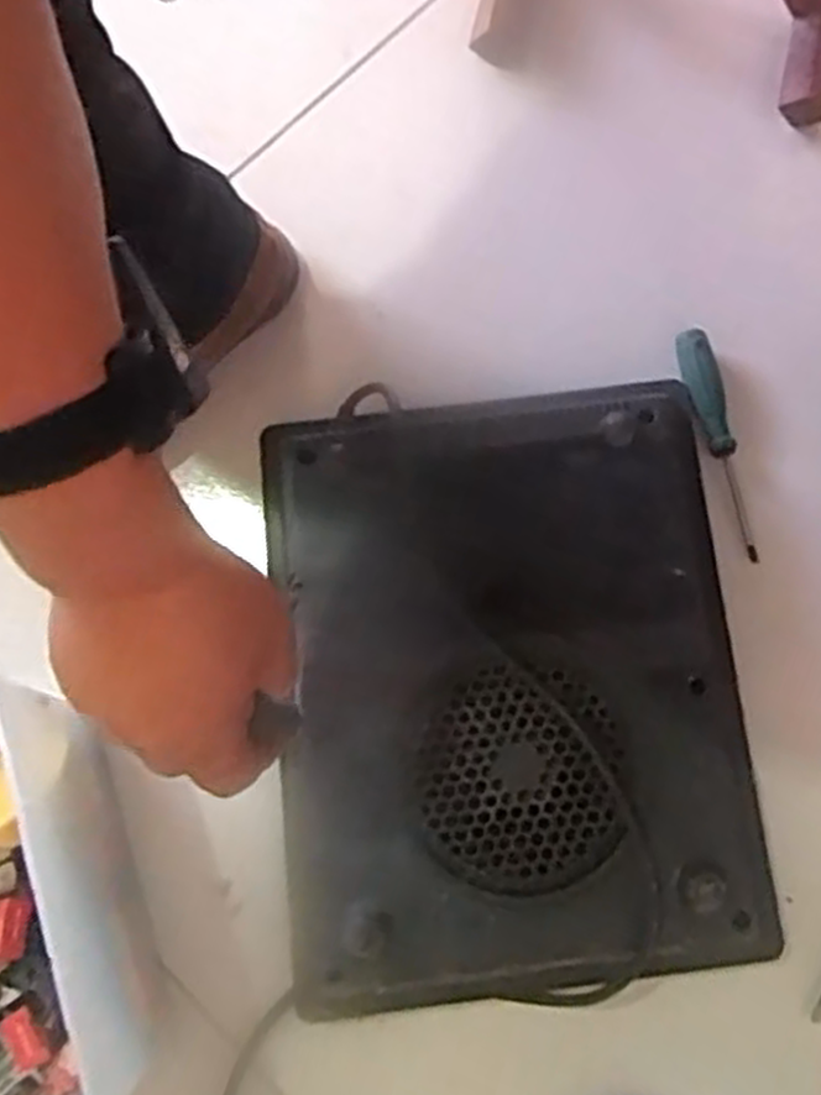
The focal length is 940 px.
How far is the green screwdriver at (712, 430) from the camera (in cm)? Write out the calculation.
Edge pixels: (685, 329), (758, 561)
Actual span across the line of sight ≈ 15.9 cm
Span in pixels = √((758 − 685)² + (561 − 329)²) = 243 px
Depth = focal length × actual span ÷ span in pixels = 940 × 15.9 ÷ 243 = 61.5 cm
